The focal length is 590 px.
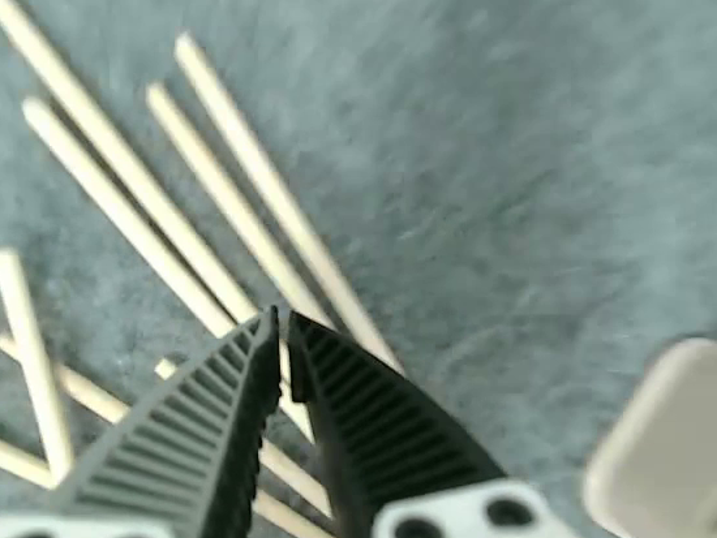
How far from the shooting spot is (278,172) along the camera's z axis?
0.161 m

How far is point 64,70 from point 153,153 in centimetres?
2.8

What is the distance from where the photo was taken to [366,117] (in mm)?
166

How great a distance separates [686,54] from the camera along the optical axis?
0.624ft

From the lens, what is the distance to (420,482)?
8.3cm

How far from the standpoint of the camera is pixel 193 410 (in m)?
0.096

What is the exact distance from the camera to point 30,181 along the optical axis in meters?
0.146

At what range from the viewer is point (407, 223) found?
6.79 inches

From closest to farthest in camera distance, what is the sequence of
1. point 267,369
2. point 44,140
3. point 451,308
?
point 267,369 < point 44,140 < point 451,308

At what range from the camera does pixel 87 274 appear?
151mm

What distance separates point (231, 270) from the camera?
0.527 ft

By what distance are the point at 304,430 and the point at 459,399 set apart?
49 mm

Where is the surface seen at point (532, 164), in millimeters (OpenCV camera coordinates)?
(53, -32, 181)

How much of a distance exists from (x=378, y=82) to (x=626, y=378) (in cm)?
12.5

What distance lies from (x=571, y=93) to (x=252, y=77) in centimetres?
9.7

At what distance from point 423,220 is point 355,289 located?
0.029m

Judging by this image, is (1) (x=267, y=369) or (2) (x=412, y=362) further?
(2) (x=412, y=362)

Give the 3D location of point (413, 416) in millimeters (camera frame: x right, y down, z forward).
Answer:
(9, 24, 95)

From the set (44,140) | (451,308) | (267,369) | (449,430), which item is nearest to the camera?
(449,430)

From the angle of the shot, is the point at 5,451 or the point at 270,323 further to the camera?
the point at 5,451

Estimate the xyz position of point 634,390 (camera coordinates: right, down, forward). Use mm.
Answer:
(91, 40, 199)

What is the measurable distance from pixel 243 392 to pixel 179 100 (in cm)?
8.8
